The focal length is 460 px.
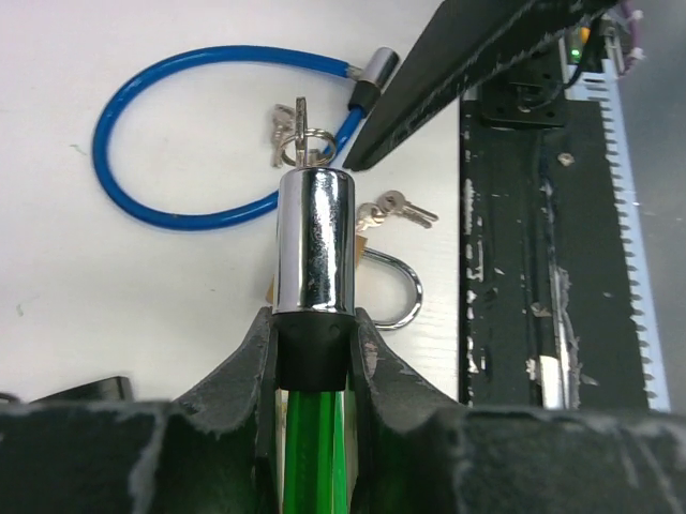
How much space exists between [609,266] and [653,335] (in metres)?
0.05

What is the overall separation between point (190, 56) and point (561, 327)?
367 mm

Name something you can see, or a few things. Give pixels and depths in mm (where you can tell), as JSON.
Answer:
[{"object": "green-cabled chrome lock cylinder", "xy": [315, 241], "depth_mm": 118}, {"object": "green cable lock", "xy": [312, 460]}]

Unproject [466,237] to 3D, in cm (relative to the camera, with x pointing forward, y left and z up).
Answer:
(34.6, -9.1, 1.5)

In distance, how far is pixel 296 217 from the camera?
4.74 inches

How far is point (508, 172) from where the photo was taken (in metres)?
0.37

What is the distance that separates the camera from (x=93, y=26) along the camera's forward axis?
0.42 meters

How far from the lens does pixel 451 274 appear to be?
0.34 meters

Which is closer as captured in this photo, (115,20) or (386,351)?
(386,351)

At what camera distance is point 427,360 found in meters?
0.31

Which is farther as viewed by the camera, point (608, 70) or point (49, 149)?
point (608, 70)

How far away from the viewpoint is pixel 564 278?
0.33 meters

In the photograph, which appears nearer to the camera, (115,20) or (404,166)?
(404,166)

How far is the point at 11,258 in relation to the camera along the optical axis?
1.084 ft

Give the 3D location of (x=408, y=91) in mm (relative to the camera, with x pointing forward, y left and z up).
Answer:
(141, -20, 50)

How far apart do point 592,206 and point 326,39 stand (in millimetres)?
265

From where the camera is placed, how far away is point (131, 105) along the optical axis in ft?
1.27

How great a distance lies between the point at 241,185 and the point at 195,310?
0.10 metres
